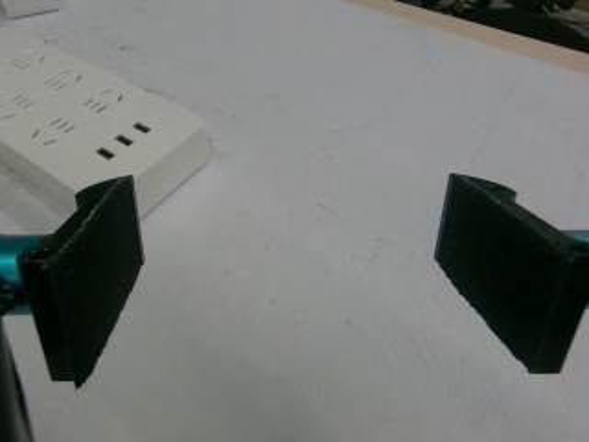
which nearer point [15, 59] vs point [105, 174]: Point [105, 174]
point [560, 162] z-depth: 26.7 cm
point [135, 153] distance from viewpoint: 21.2 cm
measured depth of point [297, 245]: 22.0 cm
